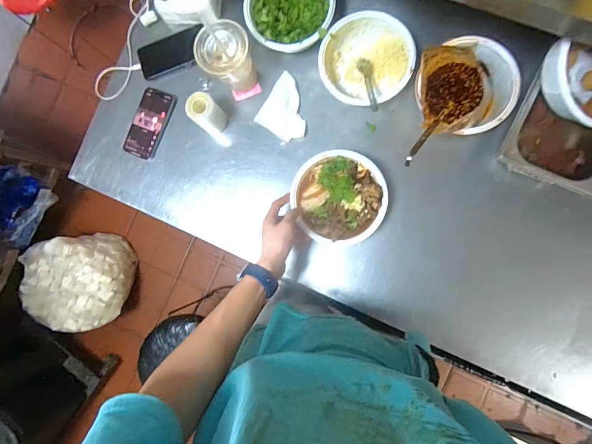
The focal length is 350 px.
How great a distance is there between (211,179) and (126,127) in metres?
0.216

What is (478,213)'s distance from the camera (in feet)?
2.144

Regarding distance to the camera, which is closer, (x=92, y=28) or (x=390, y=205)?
(x=390, y=205)

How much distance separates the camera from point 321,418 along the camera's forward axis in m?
0.309

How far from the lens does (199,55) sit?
24.18 inches

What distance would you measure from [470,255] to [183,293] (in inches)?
48.59

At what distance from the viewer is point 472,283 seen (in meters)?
0.640

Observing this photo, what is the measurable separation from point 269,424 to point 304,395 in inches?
2.40

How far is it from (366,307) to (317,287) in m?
0.100

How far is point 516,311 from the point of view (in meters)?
0.630

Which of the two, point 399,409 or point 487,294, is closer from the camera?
point 399,409

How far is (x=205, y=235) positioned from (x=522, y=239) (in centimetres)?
61.6

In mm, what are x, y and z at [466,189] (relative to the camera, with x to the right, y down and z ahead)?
(329, -63, 658)

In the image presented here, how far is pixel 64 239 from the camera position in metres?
1.400

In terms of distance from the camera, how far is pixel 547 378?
601mm

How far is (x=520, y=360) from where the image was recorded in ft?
2.005

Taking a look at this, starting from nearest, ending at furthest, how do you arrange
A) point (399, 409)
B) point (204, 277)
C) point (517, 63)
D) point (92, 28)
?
point (399, 409)
point (517, 63)
point (204, 277)
point (92, 28)

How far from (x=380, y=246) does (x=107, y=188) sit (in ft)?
1.892

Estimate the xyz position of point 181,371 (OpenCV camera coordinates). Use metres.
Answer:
(-0.133, 0.174, 0.408)

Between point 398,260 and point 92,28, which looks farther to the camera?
point 92,28

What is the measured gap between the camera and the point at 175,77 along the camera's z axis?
2.405 ft

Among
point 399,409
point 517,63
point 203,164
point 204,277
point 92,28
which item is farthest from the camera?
point 92,28

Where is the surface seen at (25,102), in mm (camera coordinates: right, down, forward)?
(-1306, -579, 1712)
